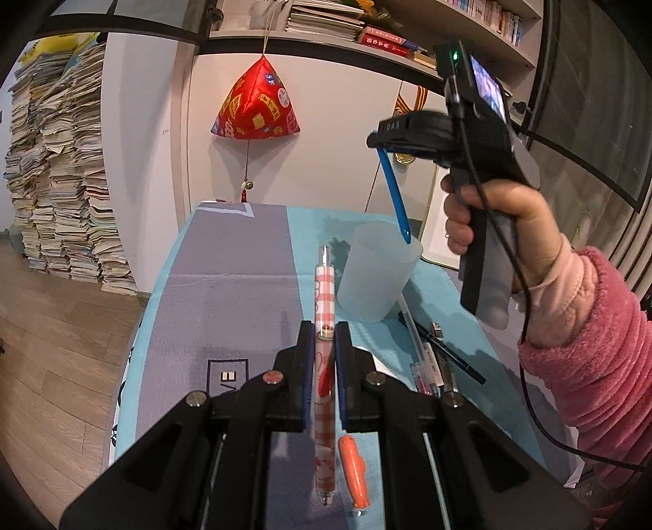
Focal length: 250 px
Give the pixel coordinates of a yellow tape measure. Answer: I can't spot any yellow tape measure.
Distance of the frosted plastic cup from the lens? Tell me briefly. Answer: 24.0 centimeters or so.
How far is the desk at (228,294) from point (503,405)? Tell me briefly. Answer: 36.0 centimeters
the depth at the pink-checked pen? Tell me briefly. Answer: Maybe 12.1 centimeters.
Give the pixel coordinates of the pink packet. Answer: There isn't a pink packet in this view.
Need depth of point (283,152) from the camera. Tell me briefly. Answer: Depth: 58.4 centimeters.
